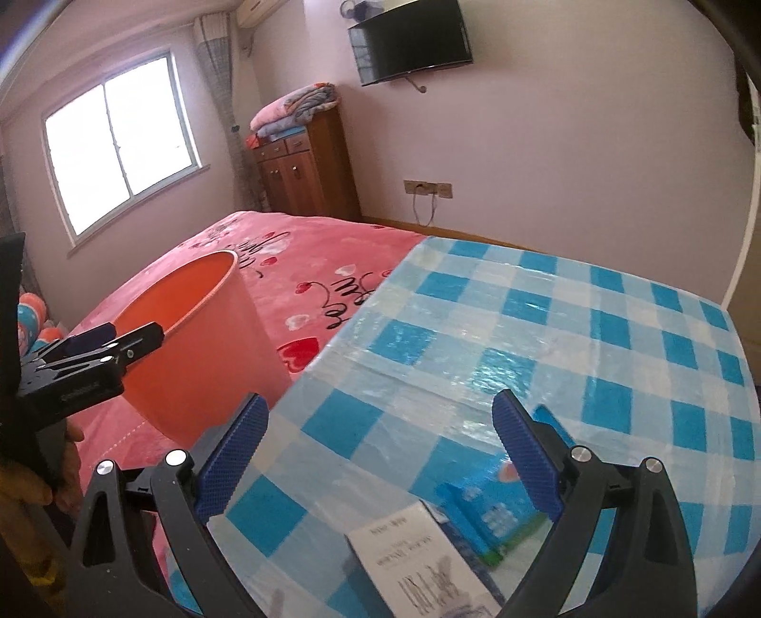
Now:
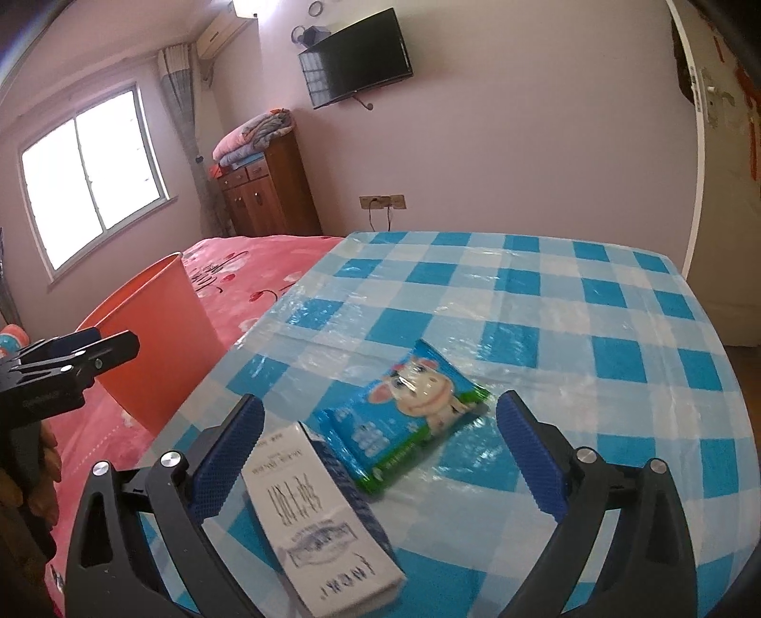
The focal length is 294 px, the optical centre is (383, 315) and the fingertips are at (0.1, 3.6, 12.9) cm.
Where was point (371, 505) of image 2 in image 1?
[490, 573]
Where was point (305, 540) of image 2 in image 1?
out of view
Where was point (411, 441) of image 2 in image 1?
[537, 519]
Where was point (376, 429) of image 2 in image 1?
[506, 509]
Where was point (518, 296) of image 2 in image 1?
[612, 347]
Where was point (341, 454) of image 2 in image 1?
[467, 533]
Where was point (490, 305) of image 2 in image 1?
[588, 356]
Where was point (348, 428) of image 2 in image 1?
[477, 508]
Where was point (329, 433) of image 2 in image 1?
[454, 512]
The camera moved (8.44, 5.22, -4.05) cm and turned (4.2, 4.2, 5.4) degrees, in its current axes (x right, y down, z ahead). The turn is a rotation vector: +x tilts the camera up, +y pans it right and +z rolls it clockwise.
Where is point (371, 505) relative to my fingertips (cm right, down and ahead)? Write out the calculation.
In image 1: (490, 573)
Lens distortion: too large to triangulate
Depth ~ 16.1 cm
Right of the camera ~ -0.8 cm
Down from the camera ~ 12.3 cm
Offset = (right, down, depth) - fingertips = (-0.8, 12.3, 16.1) - (0.1, 3.6, 12.9) = (-0.9, 8.7, 3.2) cm
Is that point where the fingertips would close? no
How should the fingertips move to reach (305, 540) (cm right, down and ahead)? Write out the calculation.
In image 1: out of view, so can't triangulate
Depth ~ 11.7 cm
Right of the camera ~ -4.2 cm
Down from the camera ~ 11.9 cm
Offset = (right, down, depth) - fingertips = (-4.2, 11.9, 11.7) - (0.1, 3.6, 12.9) = (-4.3, 8.3, -1.2) cm
Is that point where the fingertips would close? no
